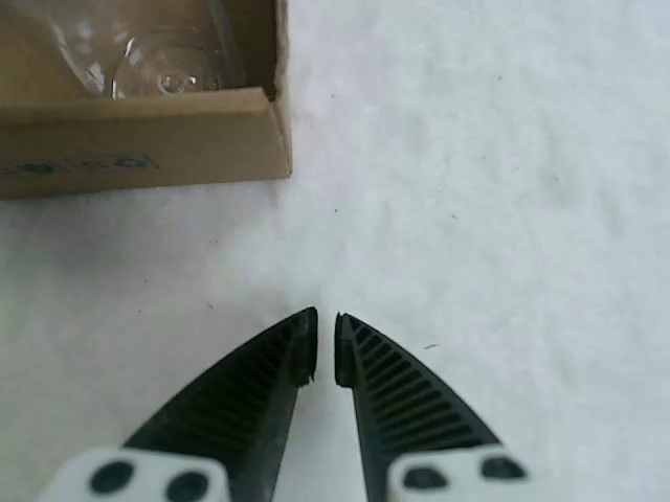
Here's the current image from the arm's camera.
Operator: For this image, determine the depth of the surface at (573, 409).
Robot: 189 millimeters
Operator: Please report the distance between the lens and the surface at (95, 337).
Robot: 185 millimeters
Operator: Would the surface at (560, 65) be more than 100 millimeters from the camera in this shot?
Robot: yes
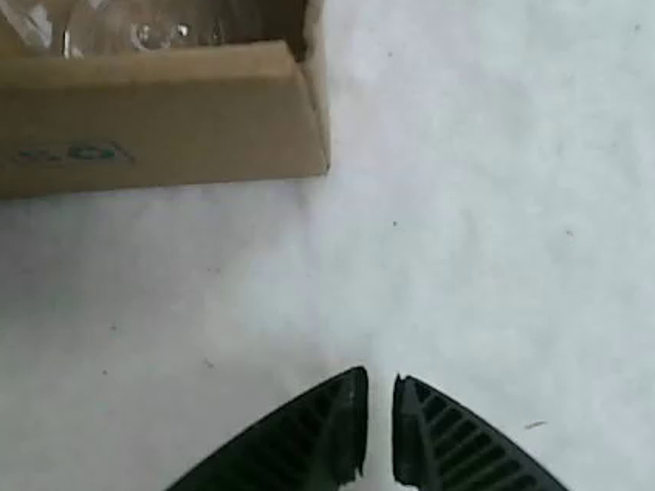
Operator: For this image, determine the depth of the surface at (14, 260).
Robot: 200 millimeters
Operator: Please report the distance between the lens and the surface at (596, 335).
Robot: 186 millimeters
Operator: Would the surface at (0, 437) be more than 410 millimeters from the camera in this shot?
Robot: no
